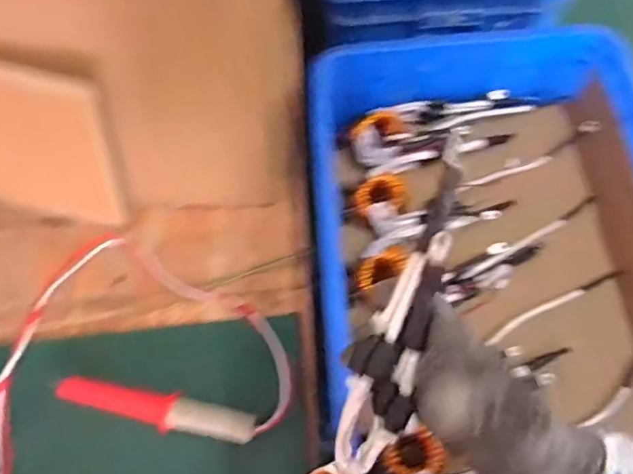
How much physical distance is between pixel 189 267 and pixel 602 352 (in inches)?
21.33

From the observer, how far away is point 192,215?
777mm

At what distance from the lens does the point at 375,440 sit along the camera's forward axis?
34.9cm

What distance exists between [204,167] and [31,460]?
0.427m

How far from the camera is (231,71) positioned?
68.2cm

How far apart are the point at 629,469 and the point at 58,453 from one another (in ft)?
2.087

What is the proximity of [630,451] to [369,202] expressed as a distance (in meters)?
0.503

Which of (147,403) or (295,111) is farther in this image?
(295,111)

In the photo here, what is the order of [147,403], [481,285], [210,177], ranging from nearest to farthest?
[147,403] < [481,285] < [210,177]

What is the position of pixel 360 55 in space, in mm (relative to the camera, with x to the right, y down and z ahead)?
(63, -255, 784)

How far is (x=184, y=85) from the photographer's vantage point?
679 mm

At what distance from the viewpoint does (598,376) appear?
2.162 feet

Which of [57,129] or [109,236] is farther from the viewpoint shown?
[109,236]

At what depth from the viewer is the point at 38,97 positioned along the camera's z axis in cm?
64.8

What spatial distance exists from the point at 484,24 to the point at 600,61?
238mm

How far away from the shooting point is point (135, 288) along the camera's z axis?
0.711m

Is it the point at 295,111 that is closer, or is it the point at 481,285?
the point at 481,285

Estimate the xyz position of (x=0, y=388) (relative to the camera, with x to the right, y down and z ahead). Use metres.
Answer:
(-0.370, 0.179, 0.632)

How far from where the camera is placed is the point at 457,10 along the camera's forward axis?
0.887 meters

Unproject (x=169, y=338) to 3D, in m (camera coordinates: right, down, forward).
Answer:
(-0.200, 0.140, 0.735)

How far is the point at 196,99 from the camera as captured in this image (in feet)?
2.282

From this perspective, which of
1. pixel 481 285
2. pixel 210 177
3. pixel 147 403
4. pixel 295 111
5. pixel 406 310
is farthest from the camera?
pixel 295 111

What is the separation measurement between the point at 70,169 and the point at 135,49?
0.182 metres
